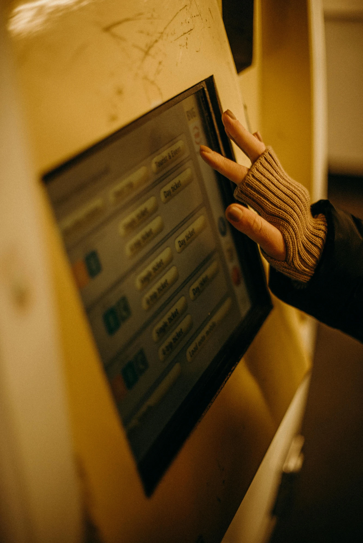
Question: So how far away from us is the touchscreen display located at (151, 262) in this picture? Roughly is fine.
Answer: 35 centimeters

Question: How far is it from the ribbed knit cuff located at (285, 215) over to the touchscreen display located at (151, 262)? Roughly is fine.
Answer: 14 centimeters

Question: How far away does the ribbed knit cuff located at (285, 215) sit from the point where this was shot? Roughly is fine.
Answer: 42 centimeters

